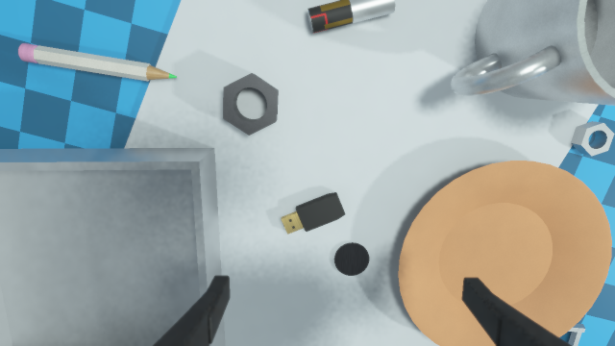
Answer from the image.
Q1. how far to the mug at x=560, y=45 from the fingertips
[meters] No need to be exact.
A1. 0.14 meters

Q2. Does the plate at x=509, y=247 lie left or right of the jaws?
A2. Right

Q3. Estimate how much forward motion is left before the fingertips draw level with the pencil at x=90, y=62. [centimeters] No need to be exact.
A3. 8 centimeters

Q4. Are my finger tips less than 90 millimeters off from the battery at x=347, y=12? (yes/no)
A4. No

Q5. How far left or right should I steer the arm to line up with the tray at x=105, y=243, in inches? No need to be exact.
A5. Left: 6 inches

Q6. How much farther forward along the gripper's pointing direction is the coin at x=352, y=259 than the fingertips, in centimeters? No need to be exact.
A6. 10 centimeters

